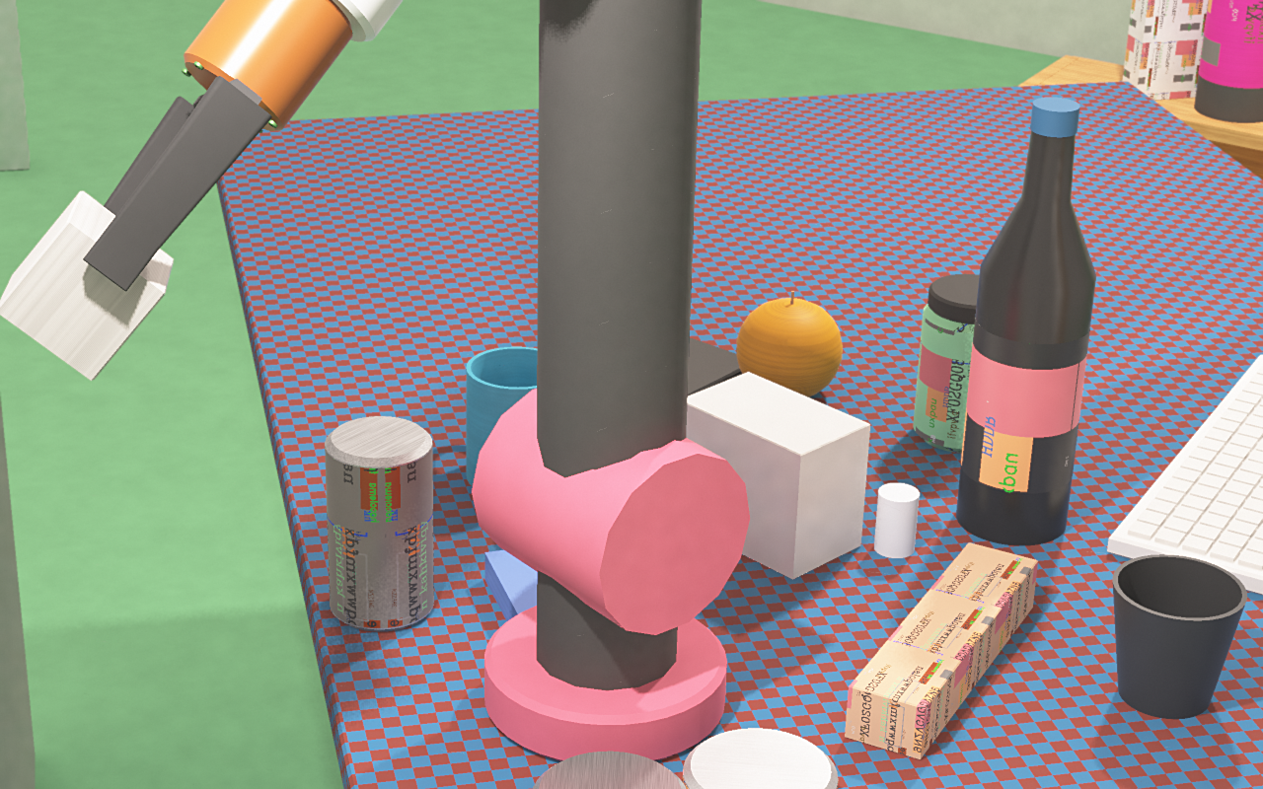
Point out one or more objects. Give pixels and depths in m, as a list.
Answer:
- box (940, 651): 1.401 m
- cup (1170, 647): 1.377 m

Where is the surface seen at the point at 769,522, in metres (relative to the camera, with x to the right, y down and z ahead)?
(0.090, 0.084, 1.546)

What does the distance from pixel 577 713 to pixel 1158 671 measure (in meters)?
0.347

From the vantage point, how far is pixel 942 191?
2225mm

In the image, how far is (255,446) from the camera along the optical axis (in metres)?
3.318

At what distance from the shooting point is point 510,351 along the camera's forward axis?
1.664 m

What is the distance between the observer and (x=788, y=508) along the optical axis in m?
1.528

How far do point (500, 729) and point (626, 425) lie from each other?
211mm

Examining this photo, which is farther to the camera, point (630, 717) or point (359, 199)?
point (359, 199)

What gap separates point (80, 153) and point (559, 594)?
3.266 meters

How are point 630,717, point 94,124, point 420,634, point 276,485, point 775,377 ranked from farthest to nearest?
point 94,124 → point 276,485 → point 775,377 → point 420,634 → point 630,717

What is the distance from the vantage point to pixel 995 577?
1.483 meters

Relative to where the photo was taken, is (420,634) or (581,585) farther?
(420,634)

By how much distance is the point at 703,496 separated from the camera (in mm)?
1308

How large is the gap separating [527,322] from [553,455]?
24.35 inches

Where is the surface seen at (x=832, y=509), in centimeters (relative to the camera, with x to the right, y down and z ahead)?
(13.2, 7.6, 155.1)

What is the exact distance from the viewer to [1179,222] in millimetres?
2168

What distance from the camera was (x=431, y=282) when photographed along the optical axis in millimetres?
1988
